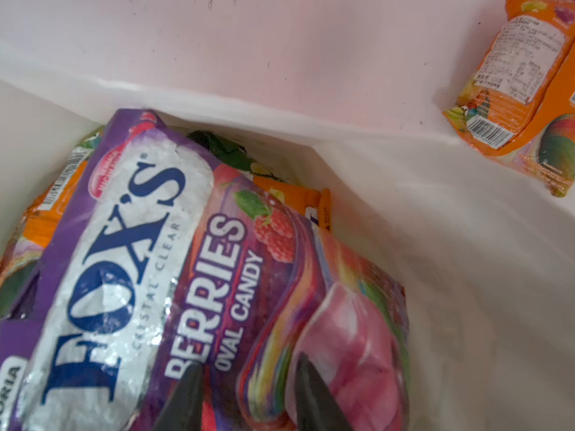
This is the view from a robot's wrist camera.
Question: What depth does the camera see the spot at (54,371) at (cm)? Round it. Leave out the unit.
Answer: 8

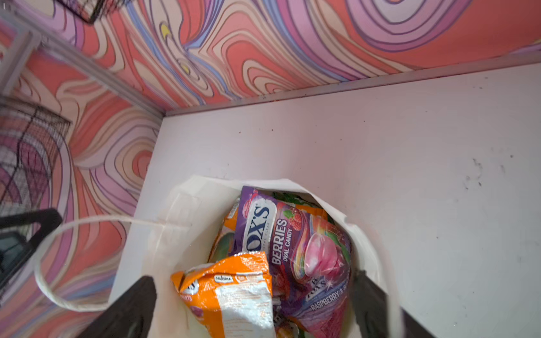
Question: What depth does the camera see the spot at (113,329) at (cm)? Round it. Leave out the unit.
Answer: 6

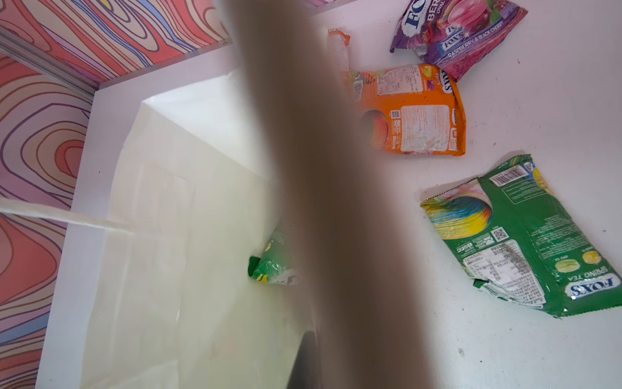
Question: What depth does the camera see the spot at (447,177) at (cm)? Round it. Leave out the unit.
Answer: 33

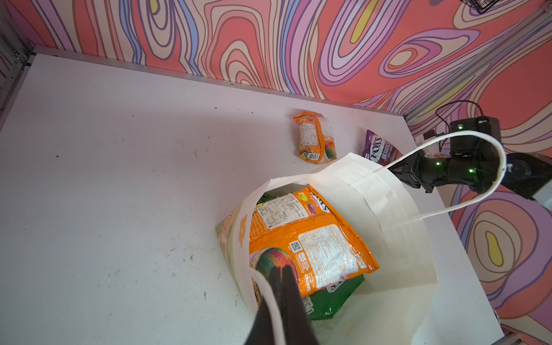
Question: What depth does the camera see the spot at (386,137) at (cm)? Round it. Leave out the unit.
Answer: 71

